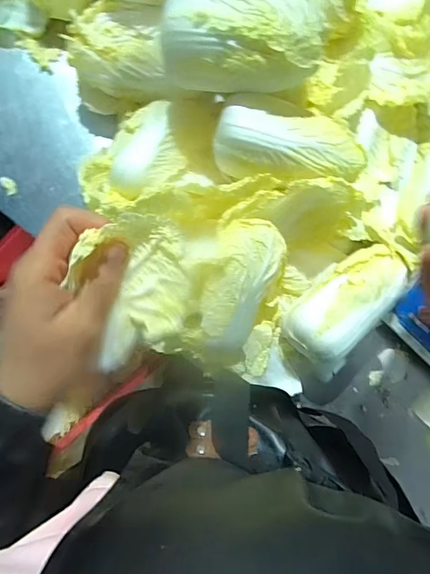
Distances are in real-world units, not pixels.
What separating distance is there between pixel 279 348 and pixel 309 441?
0.580 feet

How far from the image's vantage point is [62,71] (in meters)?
0.612

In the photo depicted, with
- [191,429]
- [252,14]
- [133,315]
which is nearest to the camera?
[133,315]

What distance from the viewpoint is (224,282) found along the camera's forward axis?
19.35 inches

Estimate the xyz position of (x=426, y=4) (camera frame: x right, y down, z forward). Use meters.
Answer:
(0.287, -0.384, 0.559)

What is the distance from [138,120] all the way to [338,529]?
0.492 metres

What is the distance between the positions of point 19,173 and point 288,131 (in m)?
0.370

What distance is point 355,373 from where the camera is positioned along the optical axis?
573mm

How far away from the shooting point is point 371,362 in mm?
574

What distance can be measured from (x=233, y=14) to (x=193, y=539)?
0.444 m

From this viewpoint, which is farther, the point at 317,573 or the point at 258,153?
the point at 258,153

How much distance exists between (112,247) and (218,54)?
0.300 metres

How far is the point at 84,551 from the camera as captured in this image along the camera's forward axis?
19.5cm

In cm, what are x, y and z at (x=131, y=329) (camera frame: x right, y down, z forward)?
(-4.7, 2.4, 24.8)

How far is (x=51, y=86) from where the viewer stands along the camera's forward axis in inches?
23.74

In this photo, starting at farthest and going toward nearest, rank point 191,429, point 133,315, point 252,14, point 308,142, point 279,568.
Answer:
point 308,142 → point 252,14 → point 191,429 → point 133,315 → point 279,568

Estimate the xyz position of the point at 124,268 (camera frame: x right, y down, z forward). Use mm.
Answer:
(-50, -10, 243)

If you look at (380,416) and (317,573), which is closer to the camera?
(317,573)

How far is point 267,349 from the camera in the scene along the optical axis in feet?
1.812

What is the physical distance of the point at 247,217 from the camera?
19.40 inches

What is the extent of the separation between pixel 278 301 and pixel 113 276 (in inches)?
13.49

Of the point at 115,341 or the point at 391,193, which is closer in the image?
the point at 115,341

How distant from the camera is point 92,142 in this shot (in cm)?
59.3
